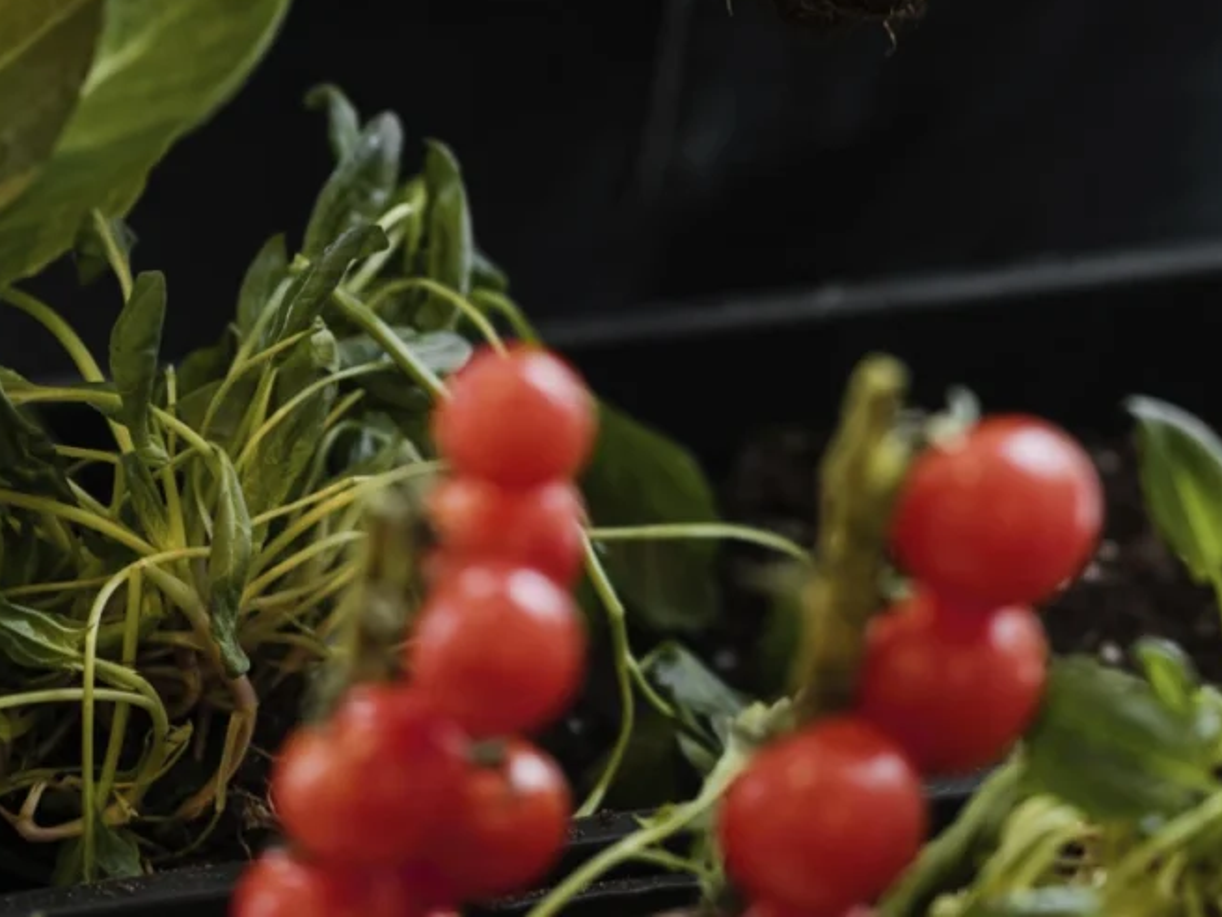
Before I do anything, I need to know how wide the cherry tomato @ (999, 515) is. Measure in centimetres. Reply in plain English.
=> Around 2.8 centimeters, I'd say.
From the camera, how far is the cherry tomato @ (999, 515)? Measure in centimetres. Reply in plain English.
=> Its depth is about 43.2 centimeters.
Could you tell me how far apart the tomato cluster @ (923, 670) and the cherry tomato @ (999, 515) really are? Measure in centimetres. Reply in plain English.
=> They're about 2.5 centimeters apart.
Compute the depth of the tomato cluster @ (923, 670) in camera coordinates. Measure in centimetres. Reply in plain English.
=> That's 44.2 centimeters.
